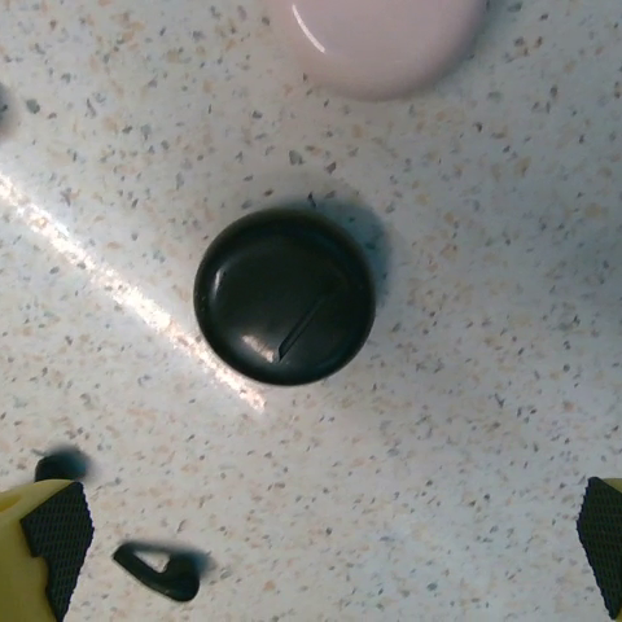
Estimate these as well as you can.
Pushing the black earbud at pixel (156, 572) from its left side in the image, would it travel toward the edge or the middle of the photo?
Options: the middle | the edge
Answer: the middle
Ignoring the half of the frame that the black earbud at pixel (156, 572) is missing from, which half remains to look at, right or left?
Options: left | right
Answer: left
